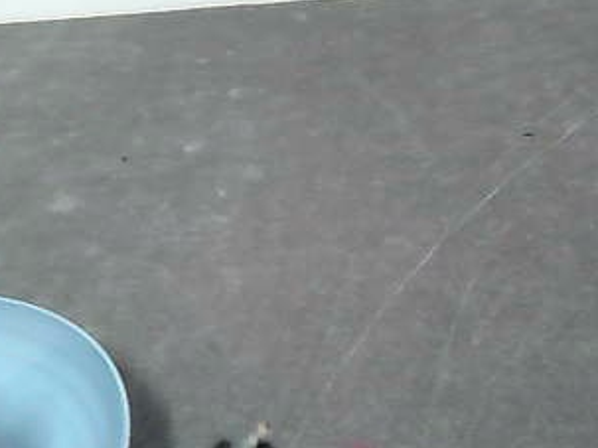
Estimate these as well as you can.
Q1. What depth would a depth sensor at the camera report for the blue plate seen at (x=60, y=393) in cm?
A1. Depth: 31.9 centimeters.

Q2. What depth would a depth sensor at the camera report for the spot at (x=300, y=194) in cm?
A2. Depth: 45.8 centimeters.

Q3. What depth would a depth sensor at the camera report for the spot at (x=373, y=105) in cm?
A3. Depth: 54.8 centimeters.

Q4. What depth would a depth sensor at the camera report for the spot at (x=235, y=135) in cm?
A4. Depth: 52.9 centimeters.

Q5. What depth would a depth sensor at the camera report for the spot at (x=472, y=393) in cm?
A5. Depth: 31.7 centimeters.

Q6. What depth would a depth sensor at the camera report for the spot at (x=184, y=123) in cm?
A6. Depth: 55.0 centimeters.

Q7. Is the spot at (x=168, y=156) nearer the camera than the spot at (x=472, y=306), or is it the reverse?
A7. I'd say the spot at (x=472, y=306).

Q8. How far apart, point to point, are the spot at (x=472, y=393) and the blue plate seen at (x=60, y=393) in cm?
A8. About 15.0 centimeters.

